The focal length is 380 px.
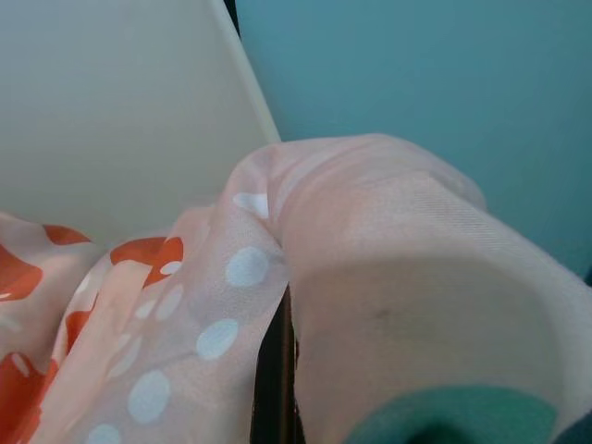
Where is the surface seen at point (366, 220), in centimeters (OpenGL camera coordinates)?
(1.3, 0.0, -6.9)

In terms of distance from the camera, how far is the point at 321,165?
112mm

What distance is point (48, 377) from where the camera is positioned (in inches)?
5.05

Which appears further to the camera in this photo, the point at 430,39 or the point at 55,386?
the point at 430,39

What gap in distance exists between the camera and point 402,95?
13.03 inches

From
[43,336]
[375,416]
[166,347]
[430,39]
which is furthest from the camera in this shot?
[430,39]

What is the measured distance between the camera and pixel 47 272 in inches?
5.83

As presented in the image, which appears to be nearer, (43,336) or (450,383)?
(450,383)

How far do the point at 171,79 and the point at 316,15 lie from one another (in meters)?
0.135

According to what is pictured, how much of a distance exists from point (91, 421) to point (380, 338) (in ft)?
0.246

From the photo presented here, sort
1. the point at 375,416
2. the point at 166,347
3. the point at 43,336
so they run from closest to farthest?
the point at 375,416
the point at 166,347
the point at 43,336

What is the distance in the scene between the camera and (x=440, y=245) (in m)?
0.065

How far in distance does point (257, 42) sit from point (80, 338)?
0.922ft

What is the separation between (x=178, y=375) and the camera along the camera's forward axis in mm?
85

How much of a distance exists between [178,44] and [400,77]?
0.633ft

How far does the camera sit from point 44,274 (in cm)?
14.7

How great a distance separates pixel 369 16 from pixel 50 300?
0.966 feet

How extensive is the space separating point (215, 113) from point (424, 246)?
0.973 feet

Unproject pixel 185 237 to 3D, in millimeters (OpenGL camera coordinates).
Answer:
(-41, -7, -141)

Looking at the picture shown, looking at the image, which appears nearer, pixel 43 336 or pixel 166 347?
pixel 166 347

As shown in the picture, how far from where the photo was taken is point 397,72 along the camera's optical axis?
321mm

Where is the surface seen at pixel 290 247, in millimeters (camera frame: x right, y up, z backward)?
(-1, -7, -92)

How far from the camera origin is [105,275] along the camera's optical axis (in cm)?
15.3
